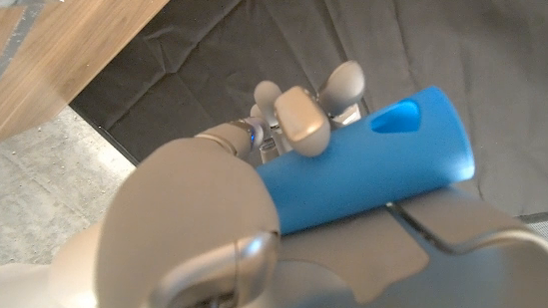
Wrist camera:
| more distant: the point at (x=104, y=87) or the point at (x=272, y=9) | the point at (x=104, y=87) |
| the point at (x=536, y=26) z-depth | 0.357 m |
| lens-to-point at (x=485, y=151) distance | 0.481 m |
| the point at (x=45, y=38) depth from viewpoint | 0.344 m |
